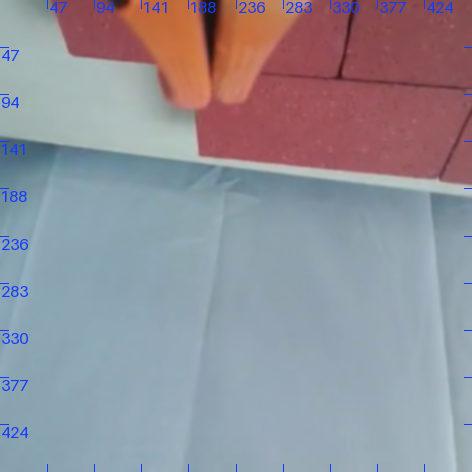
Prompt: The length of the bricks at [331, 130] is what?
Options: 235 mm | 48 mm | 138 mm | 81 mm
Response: 235 mm

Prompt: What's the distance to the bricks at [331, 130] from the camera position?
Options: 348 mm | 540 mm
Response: 540 mm

